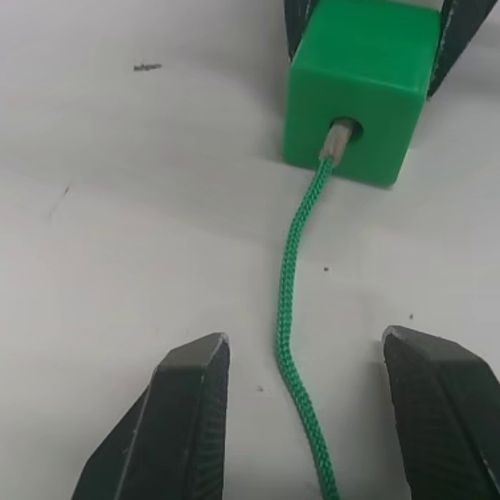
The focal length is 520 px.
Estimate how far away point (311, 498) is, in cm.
8.9
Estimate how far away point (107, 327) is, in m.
0.106
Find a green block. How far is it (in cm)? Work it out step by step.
Position in the image: (361, 66)
Edge pixels: (290, 70), (424, 101)
Apparent size = √((424 - 290)² + (101 - 70)²) = 138 px
True size ≈ 2.8 cm
Depth = focal length × true size / apparent size = 520 × 2.8 / 138 = 10.6 cm
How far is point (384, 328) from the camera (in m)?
0.105
